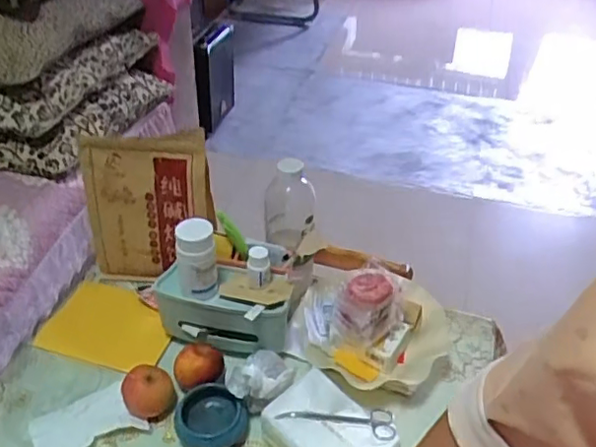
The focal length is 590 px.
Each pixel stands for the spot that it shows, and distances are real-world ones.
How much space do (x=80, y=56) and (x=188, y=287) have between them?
3.114 feet

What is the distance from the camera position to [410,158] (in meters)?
2.34

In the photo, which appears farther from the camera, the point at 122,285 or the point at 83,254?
the point at 83,254

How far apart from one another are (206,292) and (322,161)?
145.0 cm

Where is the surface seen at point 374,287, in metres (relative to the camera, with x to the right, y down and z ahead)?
(0.110, 0.091, 0.847)

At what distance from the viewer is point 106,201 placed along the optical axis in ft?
3.17

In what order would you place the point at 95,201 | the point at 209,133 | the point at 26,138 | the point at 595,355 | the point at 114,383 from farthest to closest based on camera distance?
the point at 209,133 > the point at 26,138 > the point at 95,201 > the point at 114,383 > the point at 595,355

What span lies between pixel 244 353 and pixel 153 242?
0.24m

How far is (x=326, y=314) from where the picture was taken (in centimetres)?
91.3

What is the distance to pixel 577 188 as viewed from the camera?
218.5 centimetres

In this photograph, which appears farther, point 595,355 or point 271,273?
point 271,273

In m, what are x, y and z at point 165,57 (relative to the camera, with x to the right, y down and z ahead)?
(-0.386, -0.486, 1.736)

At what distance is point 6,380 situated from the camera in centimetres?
87.6

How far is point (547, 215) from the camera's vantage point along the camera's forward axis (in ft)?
7.18

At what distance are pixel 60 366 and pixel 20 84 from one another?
0.74m

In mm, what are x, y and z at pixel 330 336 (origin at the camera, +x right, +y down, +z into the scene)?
(50, 172, 907)

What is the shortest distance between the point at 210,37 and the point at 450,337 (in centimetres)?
156.7

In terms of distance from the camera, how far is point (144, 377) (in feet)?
2.62

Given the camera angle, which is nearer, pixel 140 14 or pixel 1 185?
pixel 1 185

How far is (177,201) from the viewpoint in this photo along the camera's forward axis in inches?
36.87

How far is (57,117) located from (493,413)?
1.30 meters

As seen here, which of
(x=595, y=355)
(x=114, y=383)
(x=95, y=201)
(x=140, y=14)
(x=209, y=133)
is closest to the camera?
(x=595, y=355)

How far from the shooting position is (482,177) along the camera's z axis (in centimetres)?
225.4
